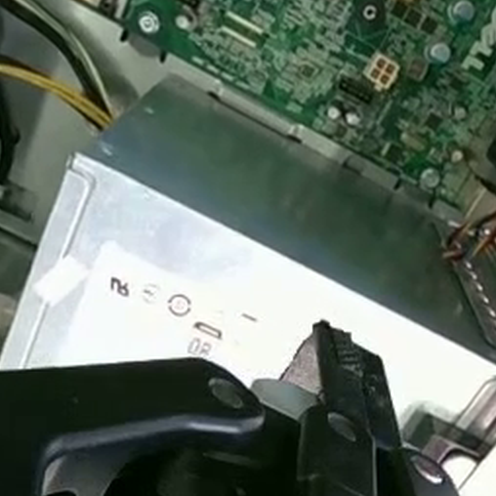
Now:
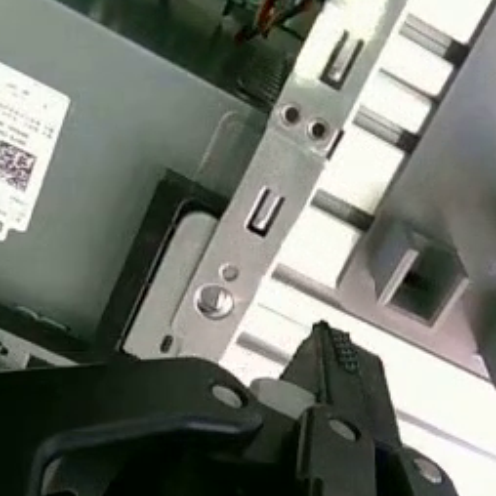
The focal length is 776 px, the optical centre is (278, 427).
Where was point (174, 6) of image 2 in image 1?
[354, 182]
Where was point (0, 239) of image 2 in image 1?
hidden
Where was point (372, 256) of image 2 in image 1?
out of view
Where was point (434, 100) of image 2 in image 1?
out of view
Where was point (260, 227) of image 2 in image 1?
out of view
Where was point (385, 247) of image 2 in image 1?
out of view
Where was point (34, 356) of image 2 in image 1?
out of view
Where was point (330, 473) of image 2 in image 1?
on the gripper
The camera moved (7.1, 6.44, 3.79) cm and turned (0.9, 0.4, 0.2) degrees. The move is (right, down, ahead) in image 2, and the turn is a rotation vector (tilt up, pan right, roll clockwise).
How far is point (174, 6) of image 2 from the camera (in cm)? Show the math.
In image 1: (354, 182)
Lens distortion: small
Corrected for the turn = (354, 182) rotated by (-0.9, -0.4, -0.2) degrees = (347, 195)
Disparity in y = 195 − 6 = 189 px
Pixels from centre = 195 − 427 = -232 px
Depth = (focal length × move down − pixels from centre × move ahead) ÷ disparity = (776 × 6.44 − (-232) × 3.79) ÷ 189 = (4997.44 − (-879.28)) ÷ 189 = 5876.72 ÷ 189 = 31.1 cm
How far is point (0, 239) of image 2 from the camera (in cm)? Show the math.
In image 1: hidden, so can't triangulate
Depth by eye ≈ 20.3 cm
